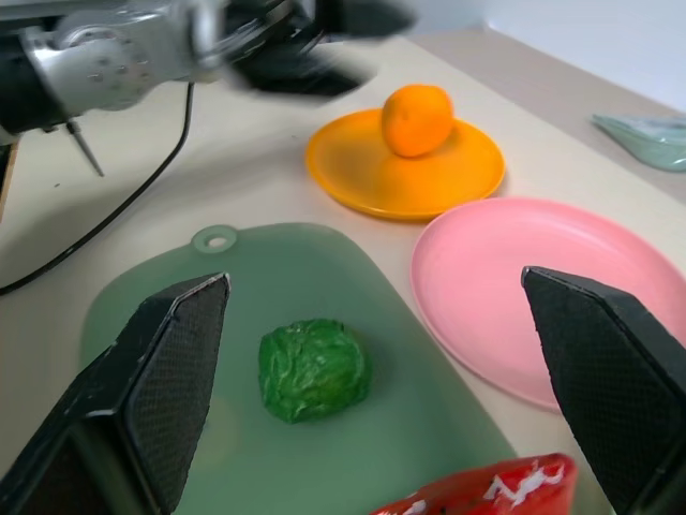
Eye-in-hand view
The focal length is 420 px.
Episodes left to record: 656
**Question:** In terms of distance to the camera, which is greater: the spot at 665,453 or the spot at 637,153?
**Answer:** The spot at 637,153

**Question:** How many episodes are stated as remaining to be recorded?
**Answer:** There are 656 episodes remaining to be recorded.

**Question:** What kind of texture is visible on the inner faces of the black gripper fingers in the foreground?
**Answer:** A fine, grid-like texture

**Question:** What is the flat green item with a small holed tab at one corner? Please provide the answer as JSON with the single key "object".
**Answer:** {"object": "cutting board"}

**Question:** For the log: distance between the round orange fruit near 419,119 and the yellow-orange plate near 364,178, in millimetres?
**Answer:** 77 millimetres

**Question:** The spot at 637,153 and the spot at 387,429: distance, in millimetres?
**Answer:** 431 millimetres

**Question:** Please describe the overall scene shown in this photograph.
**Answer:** The photograph shows a light-coloured tabletop viewed between two black gripper fingers, with a crumpled green object resting on a green board and a shiny red object near the lower edge. A pink plate lies to the right, and an orange item sits on a yellow-orange plate farther back. Part of another robotic arm, blurred towards its end, extends in from the upper left beside a black cable.

